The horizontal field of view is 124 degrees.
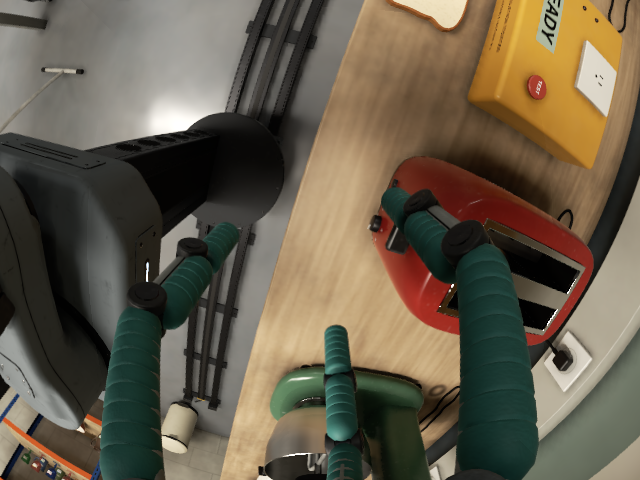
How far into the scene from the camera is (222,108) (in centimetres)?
114.0

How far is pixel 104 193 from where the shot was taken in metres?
0.182

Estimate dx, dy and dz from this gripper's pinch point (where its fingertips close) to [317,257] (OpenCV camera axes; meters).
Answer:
(-0.003, 0.011, 0.293)

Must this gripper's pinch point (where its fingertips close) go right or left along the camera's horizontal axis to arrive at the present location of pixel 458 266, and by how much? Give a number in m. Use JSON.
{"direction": "right", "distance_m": 0.039}

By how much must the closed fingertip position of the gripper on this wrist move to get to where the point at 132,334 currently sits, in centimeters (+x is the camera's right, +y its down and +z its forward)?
(-5.4, 1.2, -9.5)

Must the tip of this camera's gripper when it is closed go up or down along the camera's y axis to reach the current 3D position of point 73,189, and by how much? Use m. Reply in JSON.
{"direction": "up", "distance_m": 0.053}

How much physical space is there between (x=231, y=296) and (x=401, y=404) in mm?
1106

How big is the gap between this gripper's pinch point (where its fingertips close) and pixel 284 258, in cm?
29.9

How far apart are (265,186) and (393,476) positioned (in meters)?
0.939

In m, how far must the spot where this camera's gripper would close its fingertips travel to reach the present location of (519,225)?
0.203

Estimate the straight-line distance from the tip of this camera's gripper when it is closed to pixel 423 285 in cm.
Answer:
13.8

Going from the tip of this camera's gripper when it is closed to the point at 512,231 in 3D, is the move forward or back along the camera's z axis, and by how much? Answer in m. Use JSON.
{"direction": "forward", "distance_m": 0.070}

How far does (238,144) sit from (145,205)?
0.812 metres

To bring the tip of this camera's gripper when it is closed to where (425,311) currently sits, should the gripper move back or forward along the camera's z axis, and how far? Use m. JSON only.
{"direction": "forward", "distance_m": 0.105}

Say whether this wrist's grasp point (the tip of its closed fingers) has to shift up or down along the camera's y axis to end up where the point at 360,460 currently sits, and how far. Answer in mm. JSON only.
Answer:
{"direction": "down", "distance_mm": 85}

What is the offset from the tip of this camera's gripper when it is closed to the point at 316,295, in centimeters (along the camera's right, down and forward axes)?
(-0.5, 7.7, 32.2)

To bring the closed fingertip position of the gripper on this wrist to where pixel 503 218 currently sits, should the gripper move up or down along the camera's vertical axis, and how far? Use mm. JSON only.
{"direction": "up", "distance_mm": 35}

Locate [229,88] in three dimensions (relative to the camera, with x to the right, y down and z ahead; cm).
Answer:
(-38.4, -64.3, 110.6)

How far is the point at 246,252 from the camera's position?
1.411m

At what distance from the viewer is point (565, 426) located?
14.49 inches
